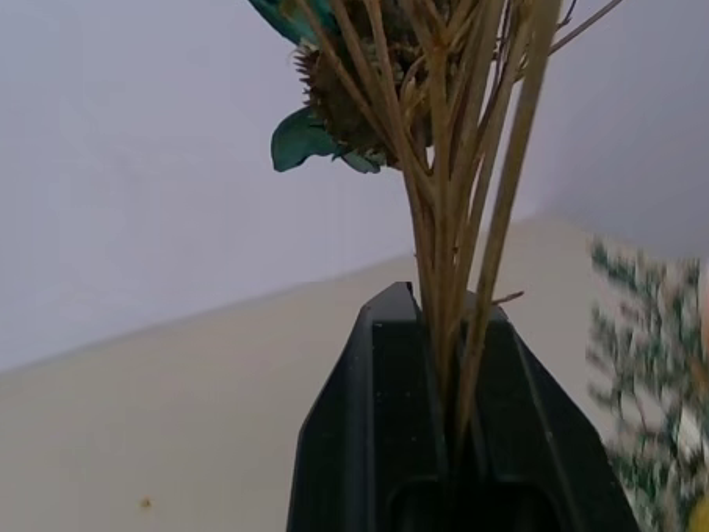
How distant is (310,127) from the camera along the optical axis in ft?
0.331

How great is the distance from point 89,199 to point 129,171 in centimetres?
4.4

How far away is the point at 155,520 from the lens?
415 millimetres

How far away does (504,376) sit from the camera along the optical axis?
0.070 meters

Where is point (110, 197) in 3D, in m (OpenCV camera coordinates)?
(-0.227, -0.064, 0.575)

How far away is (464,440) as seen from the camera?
67mm

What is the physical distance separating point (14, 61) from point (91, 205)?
0.446 ft

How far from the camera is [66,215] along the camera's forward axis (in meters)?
0.559

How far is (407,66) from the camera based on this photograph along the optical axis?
8.6 centimetres

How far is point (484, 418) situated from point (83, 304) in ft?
1.952

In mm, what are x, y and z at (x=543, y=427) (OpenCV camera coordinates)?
(20, 17, 66)

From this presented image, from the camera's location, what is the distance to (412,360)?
71 mm

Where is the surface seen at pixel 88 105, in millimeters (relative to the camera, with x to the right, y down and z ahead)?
(-234, -141, 540)

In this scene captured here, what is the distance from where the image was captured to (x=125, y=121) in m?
0.561

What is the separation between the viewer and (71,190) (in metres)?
0.554
